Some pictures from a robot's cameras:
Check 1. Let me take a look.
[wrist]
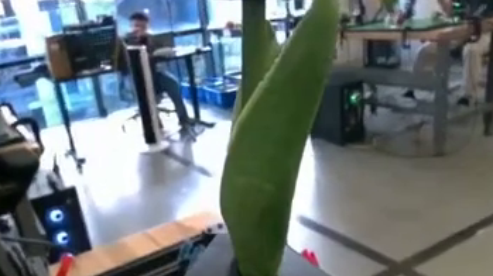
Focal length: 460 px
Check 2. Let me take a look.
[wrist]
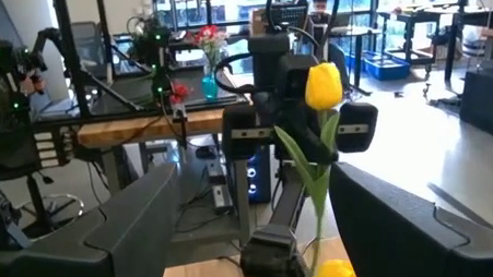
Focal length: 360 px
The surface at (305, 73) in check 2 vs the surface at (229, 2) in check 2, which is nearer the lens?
The surface at (305, 73) in check 2.
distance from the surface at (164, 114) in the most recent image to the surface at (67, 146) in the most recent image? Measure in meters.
Around 0.5 m.
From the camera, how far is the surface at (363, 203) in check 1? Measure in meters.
Around 2.6 m.
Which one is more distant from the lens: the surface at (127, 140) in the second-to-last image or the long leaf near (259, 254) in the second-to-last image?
The surface at (127, 140) in the second-to-last image.
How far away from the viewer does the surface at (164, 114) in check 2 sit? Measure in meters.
Around 1.5 m.
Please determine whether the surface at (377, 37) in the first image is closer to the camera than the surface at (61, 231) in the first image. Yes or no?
No.
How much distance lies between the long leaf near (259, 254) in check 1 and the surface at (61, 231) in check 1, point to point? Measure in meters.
Around 2.2 m.
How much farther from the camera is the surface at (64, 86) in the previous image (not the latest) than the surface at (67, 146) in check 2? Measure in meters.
2.6 m.
